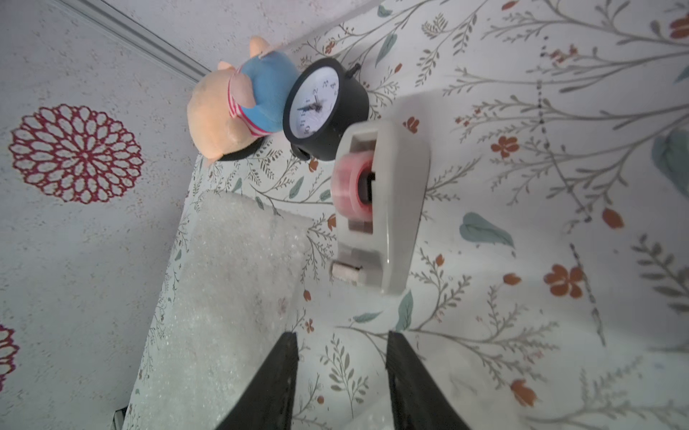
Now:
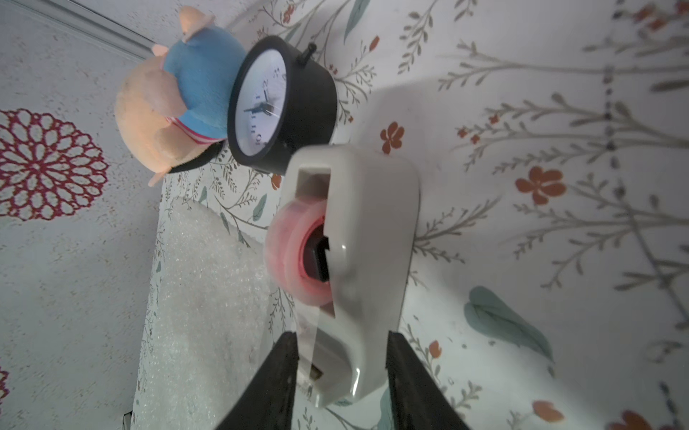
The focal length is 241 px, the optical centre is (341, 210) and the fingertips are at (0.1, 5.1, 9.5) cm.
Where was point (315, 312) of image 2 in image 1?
[354, 237]
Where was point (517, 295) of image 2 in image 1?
[492, 213]
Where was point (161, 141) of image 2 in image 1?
[230, 126]
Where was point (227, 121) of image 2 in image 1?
[282, 116]
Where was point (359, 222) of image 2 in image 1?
[394, 163]
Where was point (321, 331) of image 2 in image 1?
[358, 250]
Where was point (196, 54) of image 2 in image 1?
[268, 67]
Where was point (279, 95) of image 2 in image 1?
[327, 98]
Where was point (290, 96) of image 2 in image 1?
[341, 97]
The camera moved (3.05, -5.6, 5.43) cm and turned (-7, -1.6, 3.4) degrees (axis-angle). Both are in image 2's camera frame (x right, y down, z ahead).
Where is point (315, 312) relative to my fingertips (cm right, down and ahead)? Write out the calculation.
Same point in image 1: (354, 237)
Lens distortion: small
Without the rotation = (354, 237) rotated by (7, 1.6, -3.4) degrees = (361, 206)
Parallax in y = 206 - 312 = -106 px
Pixels from centre = 206 - 210 = -4 px
Depth = (focal length * move down - pixels from centre * move ahead) / parallax = (241 * (-5.6) - (-4) * 5.43) / (-106) = (-1349.6 - (-21.72)) / (-106) = -1327.88 / (-106) = 12.5 cm
Right of the camera ≈ -1.4 cm
Down from the camera ≈ 4.9 cm
From the fingertips = (right, down, depth) - fingertips = (-1.4, 4.9, 12.5) - (0.1, 5.1, 9.5) = (-1.5, -0.2, 3.0) cm
Between the fingers? no
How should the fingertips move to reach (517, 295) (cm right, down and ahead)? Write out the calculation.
Same point in image 1: (492, 213)
Lens distortion: small
Without the rotation = (492, 213) rotated by (7, 1.6, -3.4) degrees = (502, 174)
Parallax in y = 174 - 295 = -121 px
Pixels from centre = 174 - 210 = -36 px
Depth = (focal length * move down - pixels from centre * move ahead) / parallax = (241 * (-5.6) - (-36) * 5.43) / (-121) = (-1349.6 - (-195.48)) / (-121) = -1154.12 / (-121) = 9.5 cm
Right of the camera ≈ 6.9 cm
Down from the camera ≈ 3.2 cm
From the fingertips = (right, down, depth) - fingertips = (6.9, 3.2, 9.5) - (0.1, 5.1, 9.5) = (6.8, -1.9, 0.0) cm
Between the fingers? no
